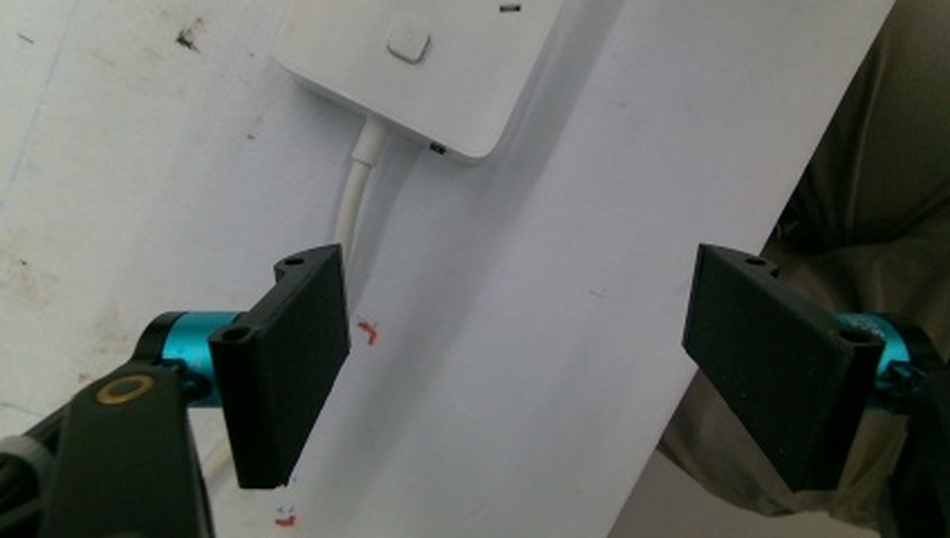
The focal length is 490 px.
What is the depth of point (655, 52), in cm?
20.4
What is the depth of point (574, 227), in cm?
21.2
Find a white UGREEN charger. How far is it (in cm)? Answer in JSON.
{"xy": [424, 61], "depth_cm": 16.9}
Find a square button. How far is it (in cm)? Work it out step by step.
Pixel: (406, 32)
Edges: (390, 31), (424, 48)
Size in pixels = √((424 − 390)² + (48 − 31)²) = 38 px
True size ≈ 1.3 cm
Depth = focal length × true size ÷ size in pixels = 490 × 1.3 ÷ 38 = 16.8 cm
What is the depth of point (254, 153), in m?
0.20
